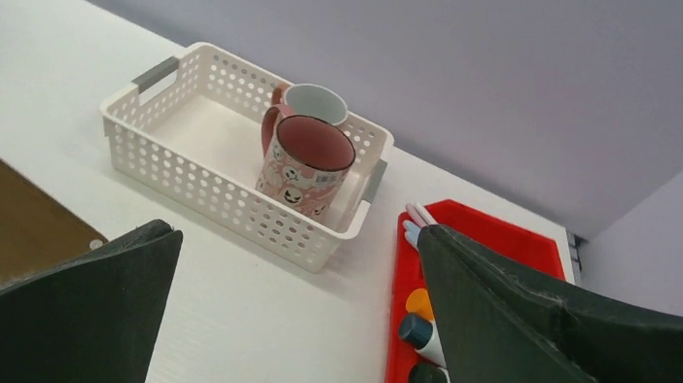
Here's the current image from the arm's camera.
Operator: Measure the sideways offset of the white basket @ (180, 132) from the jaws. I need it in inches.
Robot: 6.4 inches left
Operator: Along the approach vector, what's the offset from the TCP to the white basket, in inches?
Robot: 12.4 inches
